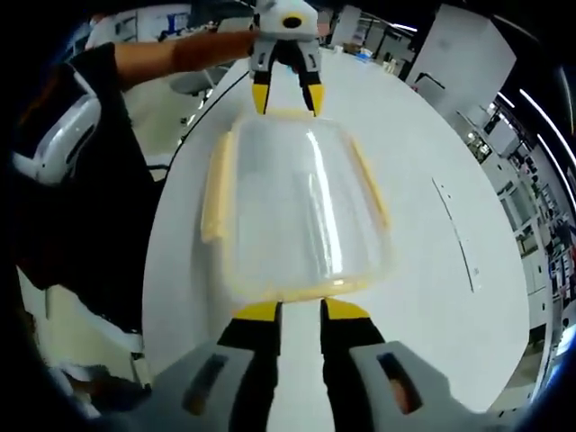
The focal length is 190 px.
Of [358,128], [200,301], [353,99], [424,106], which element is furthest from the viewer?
[424,106]

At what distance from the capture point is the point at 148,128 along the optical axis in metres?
1.36

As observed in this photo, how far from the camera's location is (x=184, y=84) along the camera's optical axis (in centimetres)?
96.9

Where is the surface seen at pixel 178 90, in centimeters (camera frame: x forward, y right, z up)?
(94.3, -87.6, 94.0)

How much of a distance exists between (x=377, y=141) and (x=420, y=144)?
0.20 m

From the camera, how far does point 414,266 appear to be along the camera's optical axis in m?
0.26

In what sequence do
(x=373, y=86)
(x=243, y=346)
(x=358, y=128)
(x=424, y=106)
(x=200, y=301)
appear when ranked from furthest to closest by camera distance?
(x=424, y=106) > (x=373, y=86) > (x=358, y=128) > (x=200, y=301) > (x=243, y=346)

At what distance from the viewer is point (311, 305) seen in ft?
0.68

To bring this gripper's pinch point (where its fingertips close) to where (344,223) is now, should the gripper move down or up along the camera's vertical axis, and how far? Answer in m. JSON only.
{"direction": "up", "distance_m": 0.048}

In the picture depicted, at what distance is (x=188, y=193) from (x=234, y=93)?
364 millimetres

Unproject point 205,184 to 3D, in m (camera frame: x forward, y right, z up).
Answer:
(0.265, -0.143, 0.053)

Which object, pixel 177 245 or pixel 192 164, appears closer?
pixel 177 245

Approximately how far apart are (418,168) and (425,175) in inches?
0.89

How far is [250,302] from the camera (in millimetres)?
198

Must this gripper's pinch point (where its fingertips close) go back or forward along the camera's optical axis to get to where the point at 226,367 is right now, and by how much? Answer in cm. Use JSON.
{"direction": "back", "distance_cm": 8.1}

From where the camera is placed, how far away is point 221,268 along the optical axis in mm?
210

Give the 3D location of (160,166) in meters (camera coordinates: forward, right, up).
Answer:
(0.480, -0.446, 0.170)

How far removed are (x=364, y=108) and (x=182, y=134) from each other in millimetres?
1584

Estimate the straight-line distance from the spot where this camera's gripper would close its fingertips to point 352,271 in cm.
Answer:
12.5

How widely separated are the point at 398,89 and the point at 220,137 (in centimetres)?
107.6

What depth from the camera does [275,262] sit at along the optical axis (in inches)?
8.91

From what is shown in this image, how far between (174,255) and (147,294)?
0.227 feet

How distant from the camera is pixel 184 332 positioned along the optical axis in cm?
16.1

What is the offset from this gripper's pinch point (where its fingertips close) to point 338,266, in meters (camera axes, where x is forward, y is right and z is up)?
(0.109, 0.042, -0.007)

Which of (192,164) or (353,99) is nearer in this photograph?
(192,164)

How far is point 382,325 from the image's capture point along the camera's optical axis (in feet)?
0.67

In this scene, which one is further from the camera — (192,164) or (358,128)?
(358,128)
